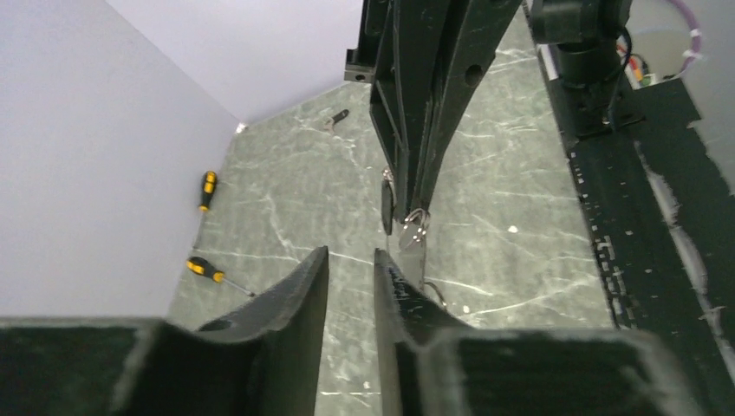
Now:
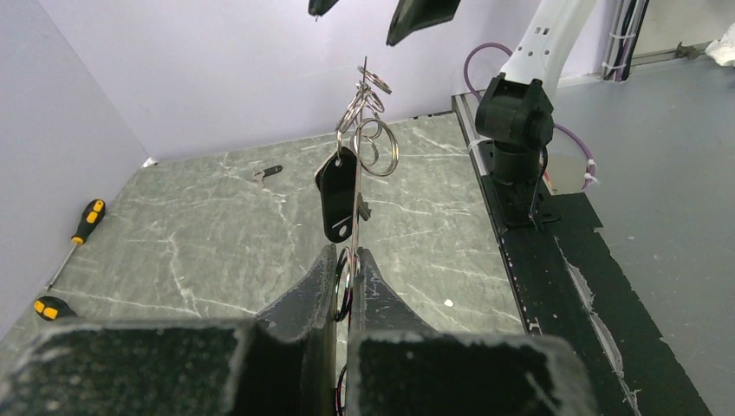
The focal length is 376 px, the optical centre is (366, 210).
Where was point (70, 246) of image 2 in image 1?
[199, 214]
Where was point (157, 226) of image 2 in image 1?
[255, 187]
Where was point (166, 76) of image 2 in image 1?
[231, 47]
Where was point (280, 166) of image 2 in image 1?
[346, 110]
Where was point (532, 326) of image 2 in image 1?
[601, 245]
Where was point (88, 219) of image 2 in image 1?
[206, 189]
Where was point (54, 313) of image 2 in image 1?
[199, 269]
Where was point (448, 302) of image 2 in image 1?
[512, 229]
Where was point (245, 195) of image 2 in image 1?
[320, 145]
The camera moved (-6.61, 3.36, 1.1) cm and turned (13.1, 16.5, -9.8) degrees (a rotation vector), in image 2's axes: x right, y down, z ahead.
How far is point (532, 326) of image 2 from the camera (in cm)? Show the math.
In image 1: (601, 245)
Lens distortion: small
Corrected for the turn = (601, 245) rotated by (-13.1, -16.5, 9.8) degrees = (464, 354)
Disparity in x = 464 - 532 = -68 px
Pixels from centre = 464 - 366 = 98 px
Depth = (focal length * move right - pixels from centre * move ahead) / disparity = (376 * (-6.61) - 98 * 1.1) / (-68) = (-2485.36 - 107.8) / (-68) = -2593.16 / (-68) = 38.1 cm
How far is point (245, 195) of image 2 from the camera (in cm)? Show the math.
In image 1: (320, 145)
Lens distortion: small
Corrected for the turn = (320, 145) rotated by (-13.1, -16.5, 9.8) degrees = (210, 213)
Disparity in x = 210 - 245 = -35 px
Pixels from centre = 210 - 366 = -156 px
Depth = (focal length * move right - pixels from centre * move ahead) / disparity = (376 * (-6.61) - (-156) * 1.1) / (-35) = (-2485.36 - (-171.6)) / (-35) = -2313.76 / (-35) = 66.1 cm
